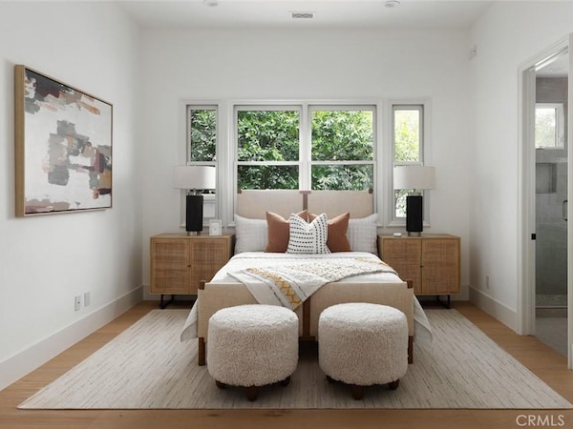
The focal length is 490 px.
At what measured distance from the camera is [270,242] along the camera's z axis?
489 cm

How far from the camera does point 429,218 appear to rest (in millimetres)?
5479

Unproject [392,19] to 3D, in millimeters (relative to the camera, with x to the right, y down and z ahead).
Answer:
(1113, -2040, 5142)

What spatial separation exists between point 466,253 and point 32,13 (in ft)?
15.1

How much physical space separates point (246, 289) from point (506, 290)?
2466mm

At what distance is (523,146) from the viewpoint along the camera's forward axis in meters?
4.02

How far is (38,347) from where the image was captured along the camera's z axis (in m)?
3.32

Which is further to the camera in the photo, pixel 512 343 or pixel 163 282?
pixel 163 282

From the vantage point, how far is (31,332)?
3.26m

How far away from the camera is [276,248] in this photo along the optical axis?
4846 millimetres

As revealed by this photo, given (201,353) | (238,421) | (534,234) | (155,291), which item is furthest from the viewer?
(155,291)

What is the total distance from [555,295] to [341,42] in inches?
133

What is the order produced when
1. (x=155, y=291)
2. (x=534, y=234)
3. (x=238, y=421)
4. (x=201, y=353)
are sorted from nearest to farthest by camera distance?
1. (x=238, y=421)
2. (x=201, y=353)
3. (x=534, y=234)
4. (x=155, y=291)

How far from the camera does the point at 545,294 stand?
14.7 feet

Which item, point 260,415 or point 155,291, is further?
point 155,291

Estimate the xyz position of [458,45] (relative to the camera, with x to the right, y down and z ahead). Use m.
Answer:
(1.90, -1.87, 5.42)

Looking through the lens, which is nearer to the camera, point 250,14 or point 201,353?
point 201,353

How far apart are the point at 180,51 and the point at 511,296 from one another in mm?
4201

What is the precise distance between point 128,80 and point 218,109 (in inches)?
38.8

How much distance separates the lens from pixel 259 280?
11.3ft

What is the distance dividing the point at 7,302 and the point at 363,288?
88.7 inches

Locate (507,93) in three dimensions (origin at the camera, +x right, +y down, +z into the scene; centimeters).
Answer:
(195, -107, 434)

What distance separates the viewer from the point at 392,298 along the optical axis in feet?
11.1
